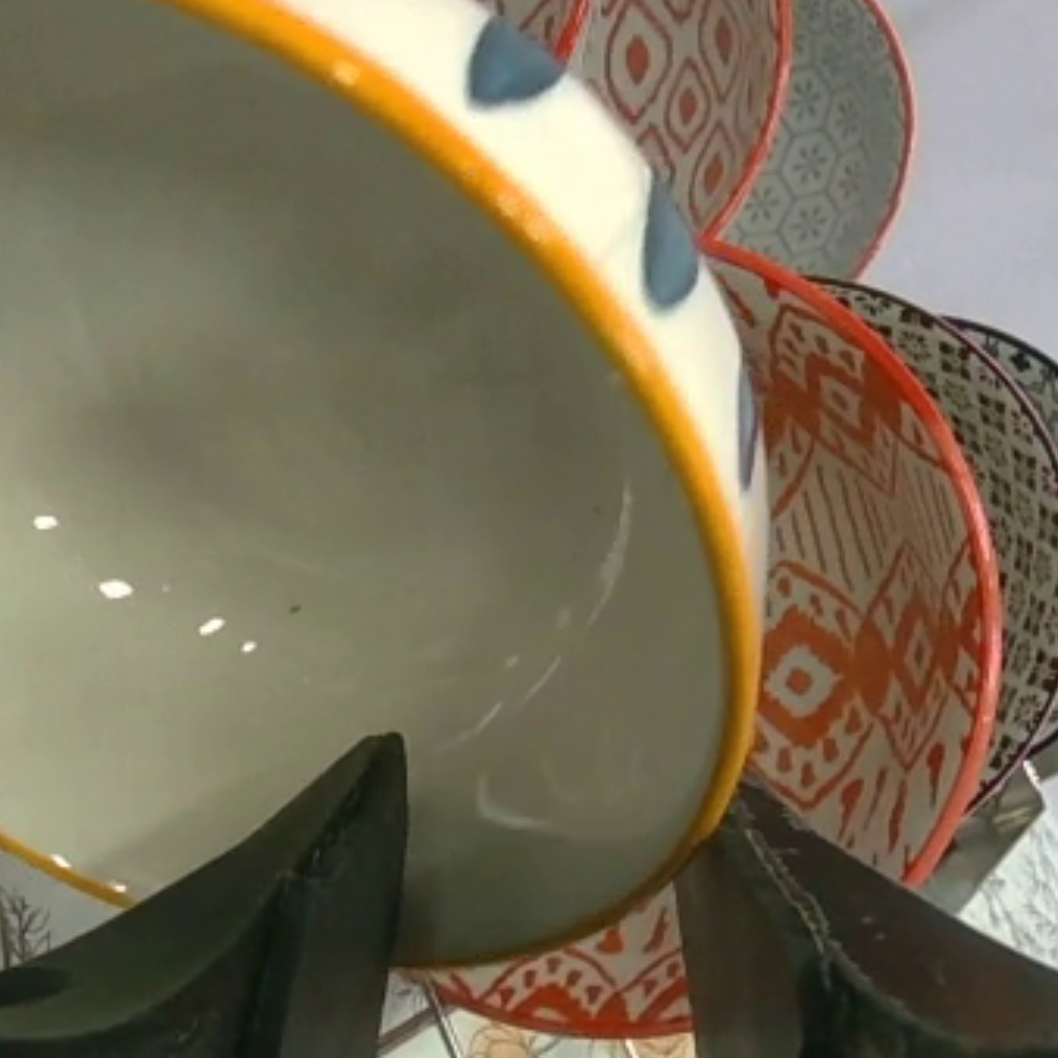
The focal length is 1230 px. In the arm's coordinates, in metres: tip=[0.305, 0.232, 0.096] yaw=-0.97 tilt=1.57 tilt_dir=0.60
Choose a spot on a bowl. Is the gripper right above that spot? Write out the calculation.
Bowl: pixel (167, 361)
Where the gripper would land: (132, 984)
Error right in the picture: about -0.057 m (measured parallel to the ground, though from here the point appears right of the landing spot)
Error up in the picture: about 0.028 m
Picture right, in the arm's axes = (cos(yaw), sin(yaw)) = (cos(-0.97), sin(-0.97)) = (0.565, -0.825)
Picture up, in the arm's axes = (-sin(yaw), cos(yaw)) = (0.825, 0.565)
Move = error right * picture right + error up * picture up = -0.057 * (0.565, -0.825) + 0.028 * (0.825, 0.565) = (-0.009, 0.063) m
New position = tip + move = (0.305, 0.232) + (-0.009, 0.063) = (0.296, 0.295) m
Distance to move = sqrt((-0.009)^2 + 0.063^2) = 0.064 m
Lined up (within 0.02 m)? 0.064 >= 0.02, so no
